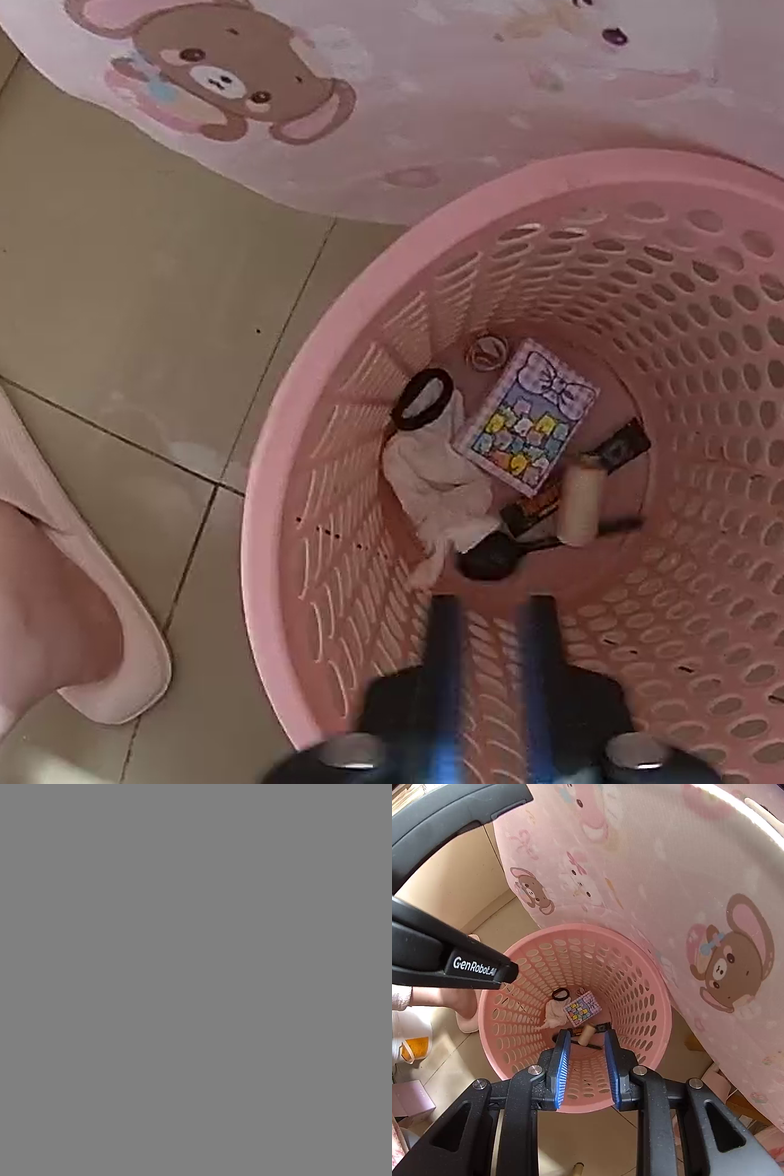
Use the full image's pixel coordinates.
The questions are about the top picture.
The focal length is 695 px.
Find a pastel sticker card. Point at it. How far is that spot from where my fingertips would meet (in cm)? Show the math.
Where the fingertips would meet: pixel (484, 617), depth ≈ 13.1 cm
Pastel sticker card: pixel (530, 434), depth ≈ 38.3 cm
Ahead = object depth - fingertip depth = 38.3 - 13.1 = 25.2 cm
Right of the fingertips ≈ 2.5 cm
Down from the fingertips ≈ -3.6 cm
Total distance = √(ahead² + right² + down²) = √(25.2² + 2.5² + (-3.6)²) = 25.6 cm
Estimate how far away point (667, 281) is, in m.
0.282
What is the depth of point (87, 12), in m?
0.110
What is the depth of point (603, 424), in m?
0.415
